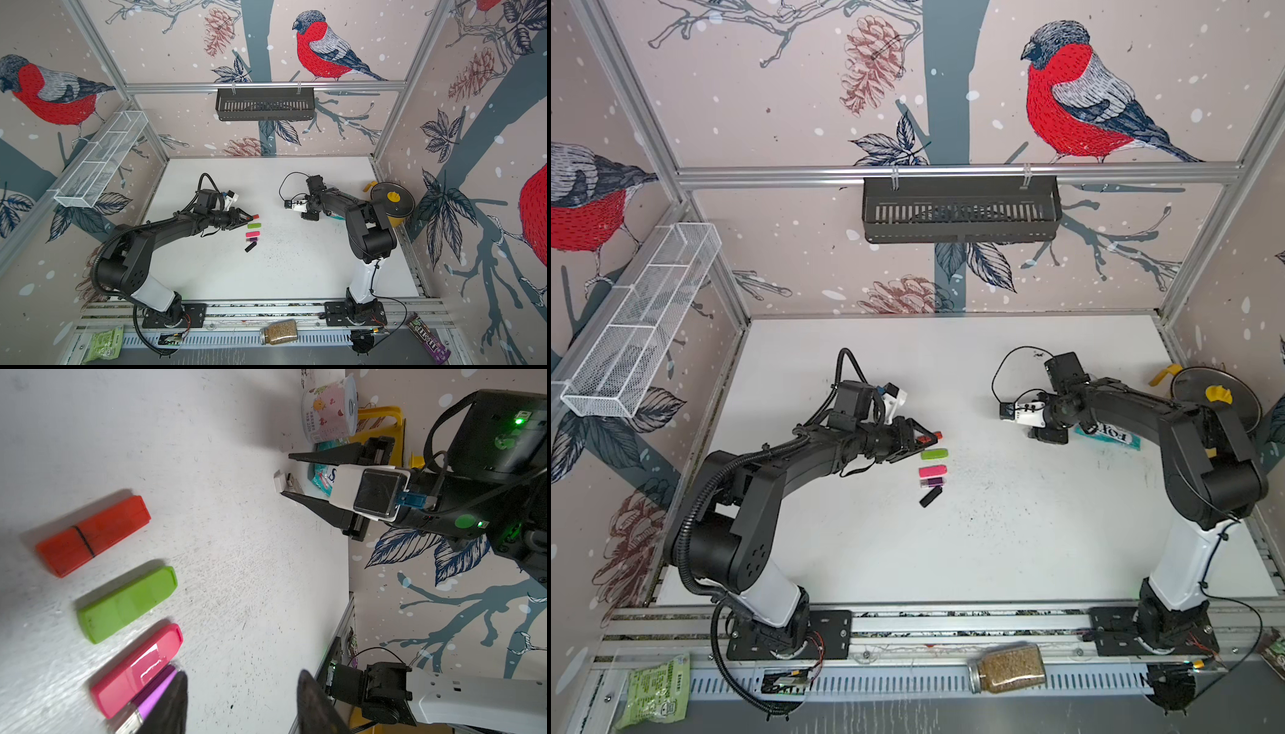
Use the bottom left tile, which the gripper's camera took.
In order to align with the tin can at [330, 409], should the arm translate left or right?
right

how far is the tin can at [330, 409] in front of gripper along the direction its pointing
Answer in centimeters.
31.5

